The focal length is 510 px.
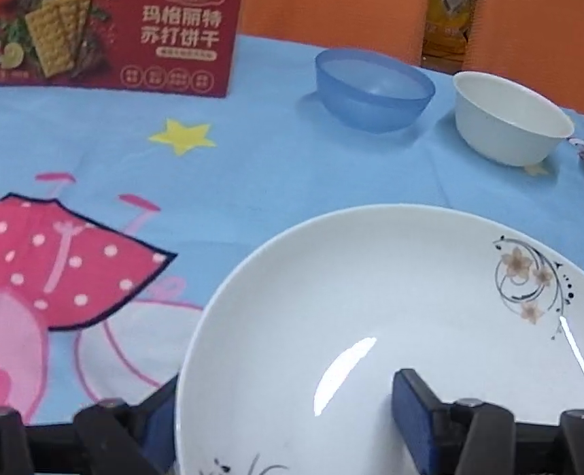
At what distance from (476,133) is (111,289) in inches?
11.97

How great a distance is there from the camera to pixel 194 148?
34.0cm

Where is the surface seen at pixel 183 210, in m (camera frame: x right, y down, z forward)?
(-0.062, -0.016, 0.288)

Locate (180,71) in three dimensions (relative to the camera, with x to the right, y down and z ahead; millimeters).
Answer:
(-91, -134, 388)

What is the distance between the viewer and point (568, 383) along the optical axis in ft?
0.547

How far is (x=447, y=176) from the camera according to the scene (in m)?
0.368

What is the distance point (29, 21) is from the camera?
0.344m

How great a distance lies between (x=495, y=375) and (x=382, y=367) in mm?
45

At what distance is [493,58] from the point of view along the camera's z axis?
0.916 metres

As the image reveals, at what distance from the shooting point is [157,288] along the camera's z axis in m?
0.240

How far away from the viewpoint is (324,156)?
1.177ft

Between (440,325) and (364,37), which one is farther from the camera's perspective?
(364,37)

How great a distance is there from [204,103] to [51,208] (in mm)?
172

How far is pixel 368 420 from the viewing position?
0.155 m

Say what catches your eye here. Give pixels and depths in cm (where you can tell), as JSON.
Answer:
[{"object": "blue plastic bowl", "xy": [374, 87]}, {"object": "red cracker box", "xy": [109, 15], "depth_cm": 35.1}, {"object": "cartoon tablecloth", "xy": [54, 186], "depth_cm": 28.6}, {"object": "white bowl", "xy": [510, 124]}]

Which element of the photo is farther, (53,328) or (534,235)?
(534,235)

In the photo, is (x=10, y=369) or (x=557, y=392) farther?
(x=10, y=369)

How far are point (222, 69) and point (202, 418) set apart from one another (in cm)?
32.5
